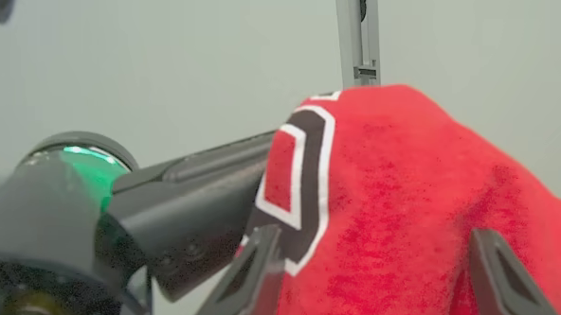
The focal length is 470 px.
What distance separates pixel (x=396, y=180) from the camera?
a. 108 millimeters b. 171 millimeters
a
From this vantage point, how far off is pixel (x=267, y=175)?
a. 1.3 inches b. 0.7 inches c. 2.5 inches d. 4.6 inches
d
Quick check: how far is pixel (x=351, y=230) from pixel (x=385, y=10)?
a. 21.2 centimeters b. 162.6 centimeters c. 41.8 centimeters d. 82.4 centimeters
d
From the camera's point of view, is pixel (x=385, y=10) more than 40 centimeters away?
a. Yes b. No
a
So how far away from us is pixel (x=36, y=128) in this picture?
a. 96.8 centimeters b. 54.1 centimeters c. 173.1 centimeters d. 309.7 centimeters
b
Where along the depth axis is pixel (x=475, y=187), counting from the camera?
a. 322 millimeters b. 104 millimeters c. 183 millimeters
b
